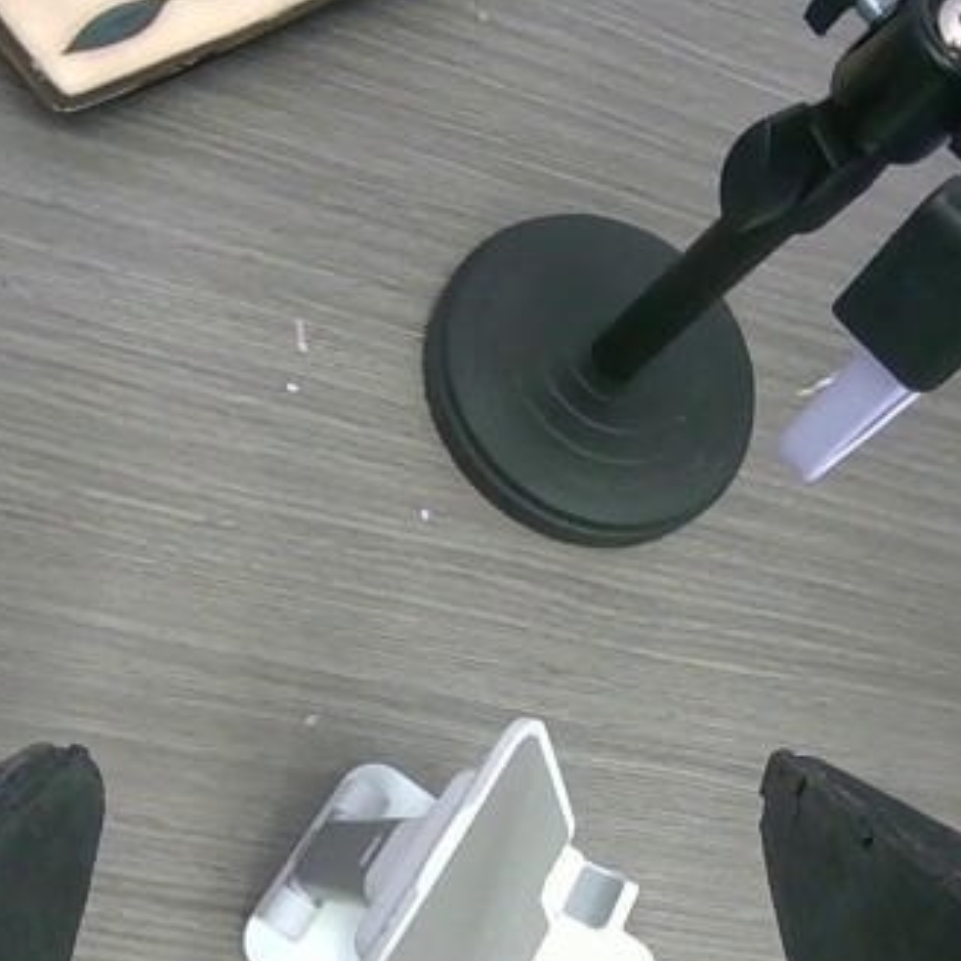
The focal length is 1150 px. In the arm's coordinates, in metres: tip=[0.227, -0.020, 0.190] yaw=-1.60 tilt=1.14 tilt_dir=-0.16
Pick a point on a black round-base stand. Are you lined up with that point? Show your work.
Black round-base stand: pixel (590, 458)
Going straight down, the gripper lands at: (255, 854)
Offset right in the image ≈ 0.095 m
Offset up in the image ≈ 0.119 m
Image right, in the arm's axes = (cos(yaw), sin(yaw)) = (cos(-1.60), sin(-1.60)) = (-0.029, -1.000)
Image up, in the arm's axes = (-sin(yaw), cos(yaw)) = (1.000, -0.029)
Move = offset right × image right + offset up × image up = 0.095 × (-0.029, -1.000) + 0.119 × (1.000, -0.029) = (0.116, -0.098) m
Goal = tip + move = (0.227, -0.020) + (0.116, -0.098) = (0.343, -0.118) m
Length of the move = √(0.116² + (-0.098)²) = 0.152 m
Lined up (within 0.02 m)? 0.152 ≥ 0.02, so no
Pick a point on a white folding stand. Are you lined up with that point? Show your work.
White folding stand: pixel (440, 927)
Going straight down, the gripper lands at: (255, 854)
Offset right in the image ≈ 0.023 m
Offset up in the image ≈ -0.019 m
Image right, in the arm's axes = (cos(yaw), sin(yaw)) = (cos(-1.60), sin(-1.60)) = (-0.029, -1.000)
Image up, in the arm's axes = (-sin(yaw), cos(yaw)) = (1.000, -0.029)
Move = offset right × image right + offset up × image up = 0.023 × (-0.029, -1.000) + (-0.019) × (1.000, -0.029) = (-0.020, -0.022) m
Goal = tip + move = (0.227, -0.020) + (-0.020, -0.022) = (0.207, -0.042) m
Length of the move = √((-0.020)² + (-0.022)²) = 0.030 m
Lined up (within 0.02 m)? 0.030 ≥ 0.02, so no
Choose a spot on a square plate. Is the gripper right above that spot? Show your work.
Square plate: pixel (104, 10)
Going straight down, the gripper lands at: (255, 854)
Offset right in the image ≈ -0.058 m
Offset up in the image ≈ 0.245 m
Image right, in the arm's axes = (cos(yaw), sin(yaw)) = (cos(-1.60), sin(-1.60)) = (-0.029, -1.000)
Image up, in the arm's axes = (-sin(yaw), cos(yaw)) = (1.000, -0.029)
Move = offset right × image right + offset up × image up = -0.058 × (-0.029, -1.000) + 0.245 × (1.000, -0.029) = (0.247, 0.051) m
Goal = tip + move = (0.227, -0.020) + (0.247, 0.051) = (0.474, 0.031) m
Length of the move = √(0.247² + 0.051²) = 0.252 m
Lined up (within 0.02 m)? 0.252 ≥ 0.02, so no
